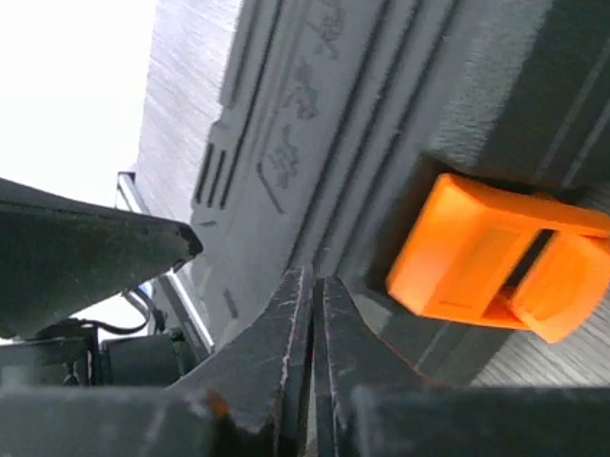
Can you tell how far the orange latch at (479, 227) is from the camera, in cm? approx. 14.3 cm
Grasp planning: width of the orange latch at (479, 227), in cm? approx. 4.9 cm
